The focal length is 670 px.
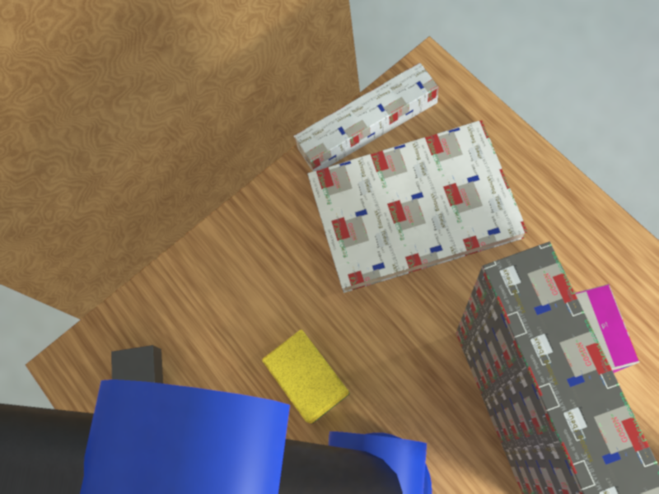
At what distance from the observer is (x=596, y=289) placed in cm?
65.1

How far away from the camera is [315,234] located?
82.5 centimetres

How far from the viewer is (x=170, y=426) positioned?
10.17 inches

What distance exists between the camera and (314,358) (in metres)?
0.74

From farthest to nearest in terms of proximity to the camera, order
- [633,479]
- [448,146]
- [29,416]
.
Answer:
1. [448,146]
2. [633,479]
3. [29,416]

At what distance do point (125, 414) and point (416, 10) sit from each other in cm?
188.2

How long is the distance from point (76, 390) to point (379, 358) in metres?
0.36

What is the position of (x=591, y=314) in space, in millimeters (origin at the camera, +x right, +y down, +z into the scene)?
(250, 65, 644)

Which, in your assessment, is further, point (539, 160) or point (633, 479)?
point (539, 160)

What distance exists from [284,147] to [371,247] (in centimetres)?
53.9

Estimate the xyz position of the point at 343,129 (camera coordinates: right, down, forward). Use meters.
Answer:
(0.018, -0.143, 0.820)

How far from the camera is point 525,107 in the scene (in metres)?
1.83

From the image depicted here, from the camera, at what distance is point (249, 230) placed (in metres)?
0.84

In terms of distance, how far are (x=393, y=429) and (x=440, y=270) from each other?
0.19m

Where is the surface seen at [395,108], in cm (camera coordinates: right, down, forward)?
(8.1, -16.9, 82.1)

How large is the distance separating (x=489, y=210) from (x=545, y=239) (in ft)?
0.25

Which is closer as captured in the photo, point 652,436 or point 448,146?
point 652,436

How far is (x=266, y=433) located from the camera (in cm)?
27.5

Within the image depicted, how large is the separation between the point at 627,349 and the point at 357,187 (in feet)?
1.15

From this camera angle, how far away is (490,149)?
811 mm

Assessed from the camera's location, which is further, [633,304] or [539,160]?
[539,160]

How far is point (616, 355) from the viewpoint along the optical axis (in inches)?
24.82

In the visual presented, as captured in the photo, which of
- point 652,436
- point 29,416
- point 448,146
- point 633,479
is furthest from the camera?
point 448,146
